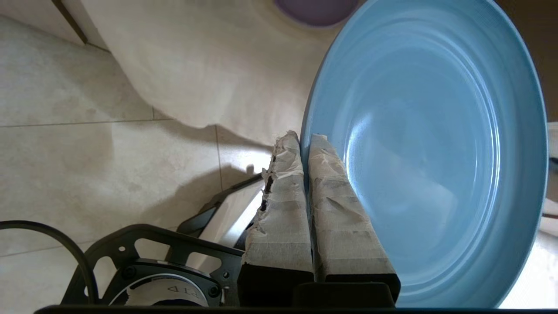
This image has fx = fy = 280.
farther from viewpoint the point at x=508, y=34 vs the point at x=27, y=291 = point at x=27, y=291
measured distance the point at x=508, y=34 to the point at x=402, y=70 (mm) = 72
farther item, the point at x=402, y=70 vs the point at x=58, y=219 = point at x=58, y=219
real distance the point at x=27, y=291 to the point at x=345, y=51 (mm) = 1019
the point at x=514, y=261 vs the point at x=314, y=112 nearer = point at x=314, y=112
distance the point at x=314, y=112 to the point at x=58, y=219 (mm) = 906
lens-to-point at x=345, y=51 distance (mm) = 158
